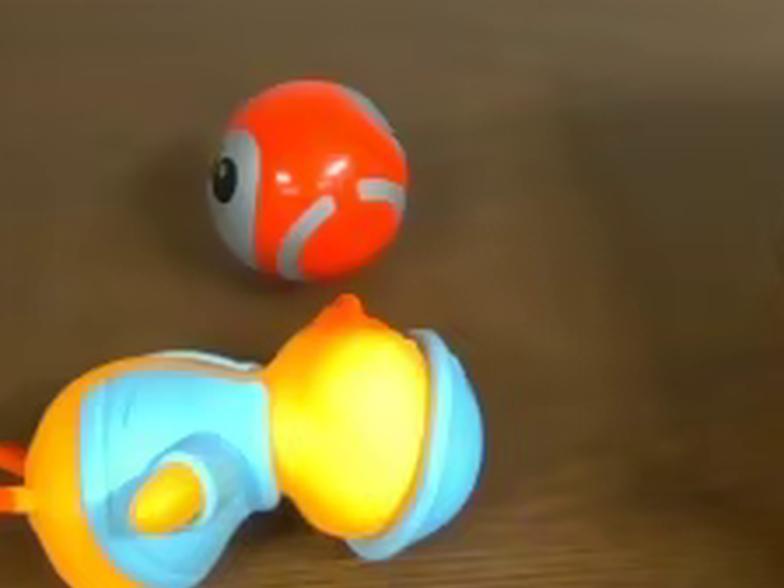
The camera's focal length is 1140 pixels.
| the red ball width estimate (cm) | 6 |
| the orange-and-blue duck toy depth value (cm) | 24 |
